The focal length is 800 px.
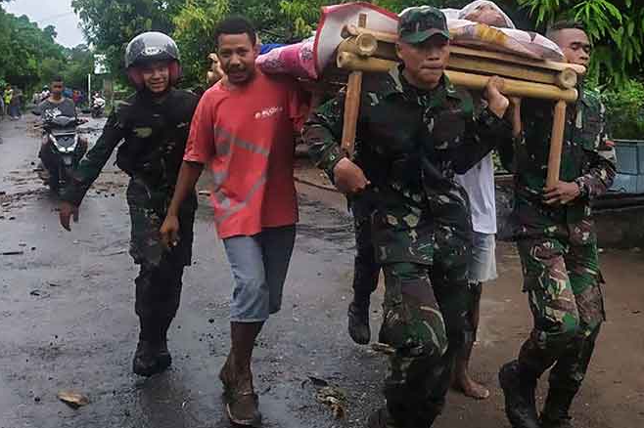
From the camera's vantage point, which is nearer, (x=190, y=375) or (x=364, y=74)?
(x=364, y=74)

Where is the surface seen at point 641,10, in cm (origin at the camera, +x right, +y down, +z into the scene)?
(257, -164, 637)

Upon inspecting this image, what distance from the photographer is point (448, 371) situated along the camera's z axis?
3.09 metres

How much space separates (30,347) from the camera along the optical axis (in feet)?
15.9

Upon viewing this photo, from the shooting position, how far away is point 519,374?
3526 millimetres

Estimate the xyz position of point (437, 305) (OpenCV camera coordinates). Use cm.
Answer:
(45, 35, 311)

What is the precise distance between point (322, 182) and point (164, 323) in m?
8.50

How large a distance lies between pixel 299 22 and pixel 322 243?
22.0 feet

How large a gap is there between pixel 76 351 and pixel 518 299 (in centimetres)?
308

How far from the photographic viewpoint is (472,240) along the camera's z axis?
3.33 meters

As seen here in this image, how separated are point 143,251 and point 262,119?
1063 millimetres

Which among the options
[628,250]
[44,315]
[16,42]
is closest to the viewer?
[44,315]

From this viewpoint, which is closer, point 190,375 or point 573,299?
point 573,299

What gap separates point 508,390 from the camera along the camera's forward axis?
142 inches

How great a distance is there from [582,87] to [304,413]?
200 centimetres

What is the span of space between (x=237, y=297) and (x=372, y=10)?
1.42m

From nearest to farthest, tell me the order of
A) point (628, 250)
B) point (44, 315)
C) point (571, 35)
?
point (571, 35) → point (44, 315) → point (628, 250)

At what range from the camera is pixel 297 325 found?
206 inches

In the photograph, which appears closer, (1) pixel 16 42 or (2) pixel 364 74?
(2) pixel 364 74

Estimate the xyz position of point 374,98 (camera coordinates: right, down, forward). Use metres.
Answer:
(0.20, -0.44, 3.04)

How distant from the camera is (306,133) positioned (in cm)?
312

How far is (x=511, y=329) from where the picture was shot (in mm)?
5154

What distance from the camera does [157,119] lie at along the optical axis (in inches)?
165
